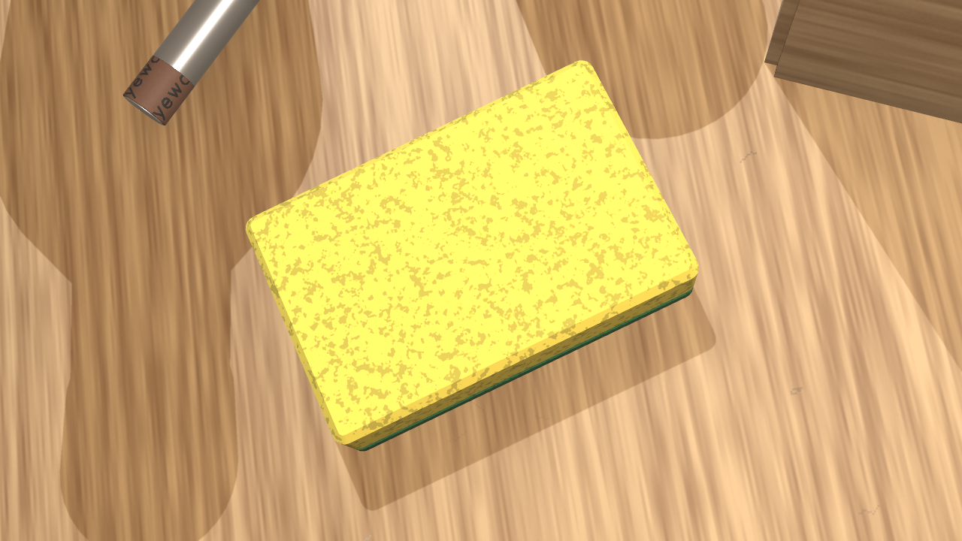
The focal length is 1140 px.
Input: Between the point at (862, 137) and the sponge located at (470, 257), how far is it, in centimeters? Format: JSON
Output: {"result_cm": 11.2}
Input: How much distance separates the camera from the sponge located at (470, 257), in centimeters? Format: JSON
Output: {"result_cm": 28.5}
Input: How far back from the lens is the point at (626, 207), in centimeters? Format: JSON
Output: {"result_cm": 28.4}
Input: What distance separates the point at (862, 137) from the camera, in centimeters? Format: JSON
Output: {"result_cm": 30.7}
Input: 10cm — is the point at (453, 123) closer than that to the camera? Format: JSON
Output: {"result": false}
